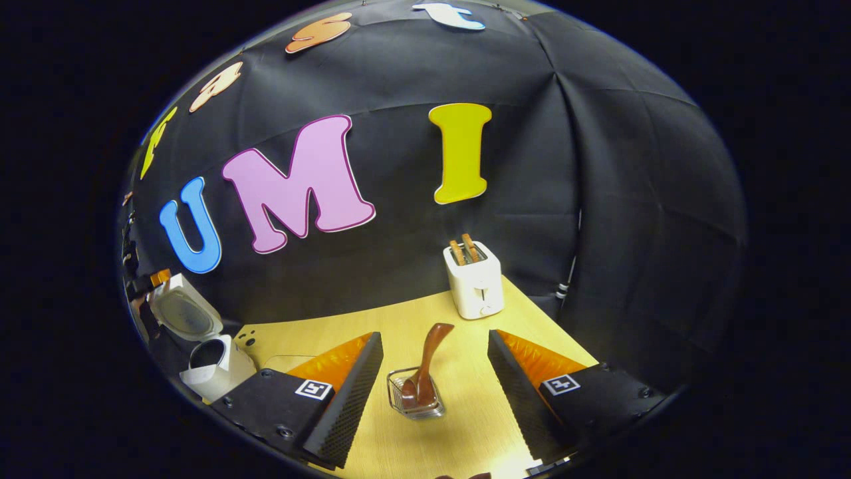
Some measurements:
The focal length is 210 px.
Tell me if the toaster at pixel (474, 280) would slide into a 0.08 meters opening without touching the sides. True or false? False.
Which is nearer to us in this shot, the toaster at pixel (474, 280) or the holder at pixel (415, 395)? Going with the holder.
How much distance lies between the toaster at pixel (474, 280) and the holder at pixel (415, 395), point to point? About 31.1 centimeters apart.
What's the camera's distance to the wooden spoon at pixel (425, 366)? It's 29.8 centimeters away.
